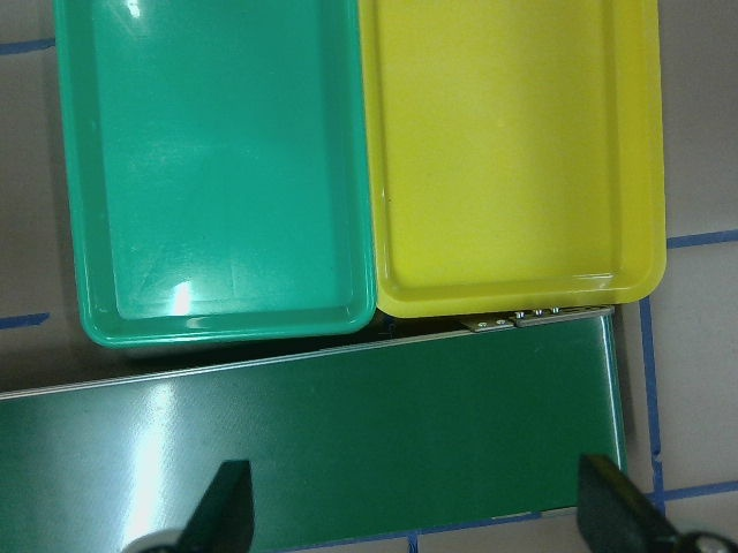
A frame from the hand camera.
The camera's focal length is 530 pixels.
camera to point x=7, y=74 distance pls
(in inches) 18.3 in
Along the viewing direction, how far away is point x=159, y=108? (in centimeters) 46.8 cm
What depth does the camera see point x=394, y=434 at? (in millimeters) 427 mm
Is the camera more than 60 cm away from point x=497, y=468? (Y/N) N
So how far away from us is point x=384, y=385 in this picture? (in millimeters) 425 mm
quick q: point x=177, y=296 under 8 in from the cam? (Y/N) N
